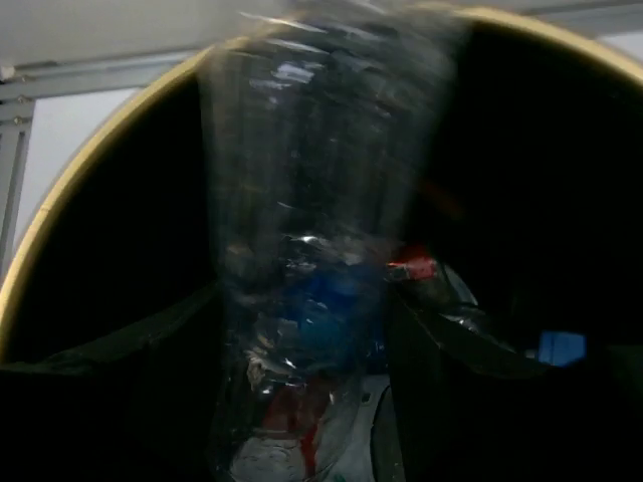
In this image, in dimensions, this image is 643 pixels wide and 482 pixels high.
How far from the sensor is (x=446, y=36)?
0.129m

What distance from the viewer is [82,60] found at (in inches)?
18.75

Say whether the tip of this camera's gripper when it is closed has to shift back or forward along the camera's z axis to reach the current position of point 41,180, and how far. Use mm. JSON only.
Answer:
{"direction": "forward", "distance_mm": 280}

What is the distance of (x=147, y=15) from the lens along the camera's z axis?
1.403 feet

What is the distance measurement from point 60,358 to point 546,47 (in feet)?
0.498

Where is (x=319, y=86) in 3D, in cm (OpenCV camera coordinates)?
(0.0, -5.0, 12.5)

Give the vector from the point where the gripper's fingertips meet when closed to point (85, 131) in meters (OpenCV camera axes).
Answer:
(-0.261, -0.145, 0.293)

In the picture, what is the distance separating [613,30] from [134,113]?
508 mm

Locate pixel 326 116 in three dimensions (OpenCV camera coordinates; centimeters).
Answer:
(0.1, -4.2, 12.8)

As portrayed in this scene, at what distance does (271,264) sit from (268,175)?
0.031m

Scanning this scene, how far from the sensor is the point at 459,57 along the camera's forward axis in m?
0.136

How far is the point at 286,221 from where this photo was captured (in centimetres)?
13.6

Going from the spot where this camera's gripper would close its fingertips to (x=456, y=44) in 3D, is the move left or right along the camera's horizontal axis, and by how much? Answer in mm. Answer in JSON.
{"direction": "right", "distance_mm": 51}

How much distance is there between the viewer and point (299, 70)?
123 millimetres

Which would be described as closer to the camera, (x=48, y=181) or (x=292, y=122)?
(x=292, y=122)

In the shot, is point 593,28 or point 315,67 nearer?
point 315,67

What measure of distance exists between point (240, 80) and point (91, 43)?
0.457m

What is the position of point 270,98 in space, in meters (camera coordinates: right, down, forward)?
(-0.016, -0.046, 0.124)

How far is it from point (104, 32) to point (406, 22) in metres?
0.457

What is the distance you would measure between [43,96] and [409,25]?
0.509 metres

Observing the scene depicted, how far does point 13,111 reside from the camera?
0.468m

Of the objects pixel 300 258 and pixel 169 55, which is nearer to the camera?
pixel 300 258

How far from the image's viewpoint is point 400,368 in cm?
11.7

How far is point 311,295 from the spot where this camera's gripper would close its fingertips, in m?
0.008

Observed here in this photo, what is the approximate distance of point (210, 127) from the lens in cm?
13.5
